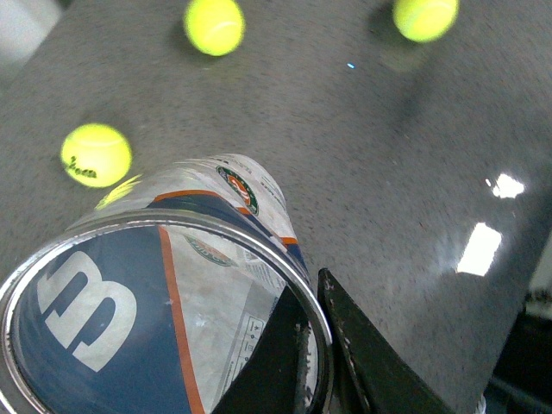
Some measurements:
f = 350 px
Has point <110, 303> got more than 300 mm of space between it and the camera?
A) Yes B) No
B)
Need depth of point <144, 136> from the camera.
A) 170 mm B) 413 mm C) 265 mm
B)
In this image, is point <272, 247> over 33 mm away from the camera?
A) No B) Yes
B)
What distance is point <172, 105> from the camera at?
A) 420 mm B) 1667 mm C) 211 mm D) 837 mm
A)
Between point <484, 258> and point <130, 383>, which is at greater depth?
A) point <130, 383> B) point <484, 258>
B)
